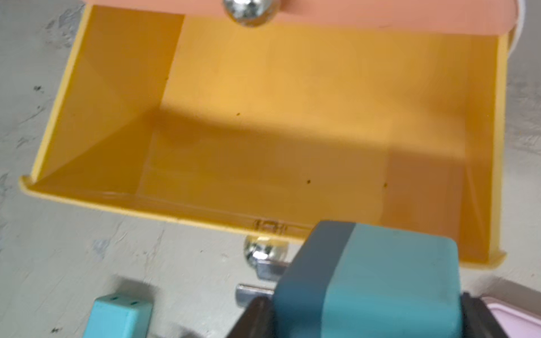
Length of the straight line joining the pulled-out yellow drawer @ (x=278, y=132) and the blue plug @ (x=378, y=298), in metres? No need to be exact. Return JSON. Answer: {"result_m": 0.19}
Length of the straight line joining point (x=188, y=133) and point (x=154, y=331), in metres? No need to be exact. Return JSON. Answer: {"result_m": 0.19}
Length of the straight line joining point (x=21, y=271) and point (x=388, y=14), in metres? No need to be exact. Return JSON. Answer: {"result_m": 0.42}
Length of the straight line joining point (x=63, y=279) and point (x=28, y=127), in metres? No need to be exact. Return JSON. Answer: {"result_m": 0.15}
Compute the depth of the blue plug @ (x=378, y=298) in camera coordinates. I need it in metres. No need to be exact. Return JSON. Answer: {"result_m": 0.09}
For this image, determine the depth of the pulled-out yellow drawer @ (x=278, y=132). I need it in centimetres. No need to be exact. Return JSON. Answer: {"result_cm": 26}
